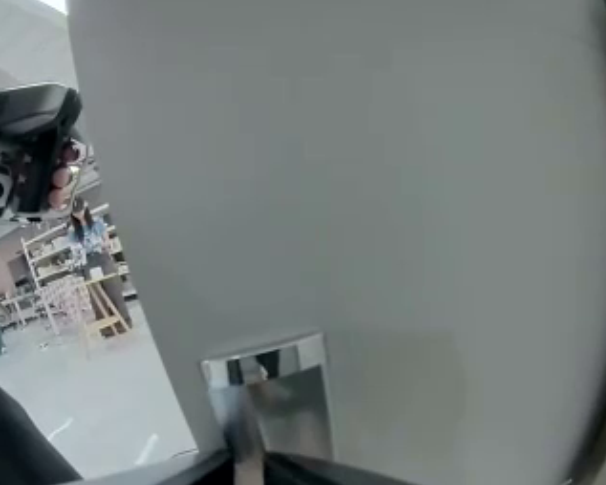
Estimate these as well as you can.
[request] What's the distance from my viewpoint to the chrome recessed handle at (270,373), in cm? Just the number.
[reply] 9.0
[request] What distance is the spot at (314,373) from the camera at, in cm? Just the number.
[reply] 9.4
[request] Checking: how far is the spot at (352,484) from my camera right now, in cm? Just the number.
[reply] 6.3
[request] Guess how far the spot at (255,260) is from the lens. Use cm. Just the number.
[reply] 9.8
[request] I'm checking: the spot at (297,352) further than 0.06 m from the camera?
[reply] Yes
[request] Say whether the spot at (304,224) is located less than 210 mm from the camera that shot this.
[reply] Yes
